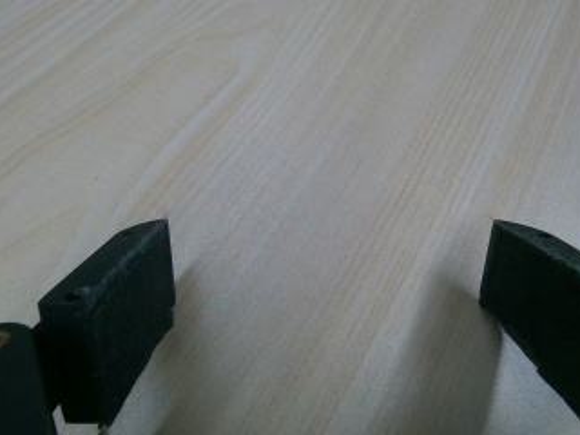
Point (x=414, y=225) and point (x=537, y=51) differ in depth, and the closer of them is point (x=414, y=225).
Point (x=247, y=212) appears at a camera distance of 4.5 inches.
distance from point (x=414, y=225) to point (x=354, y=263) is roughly 0.8 inches
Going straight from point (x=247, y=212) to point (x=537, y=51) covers 5.0 inches.
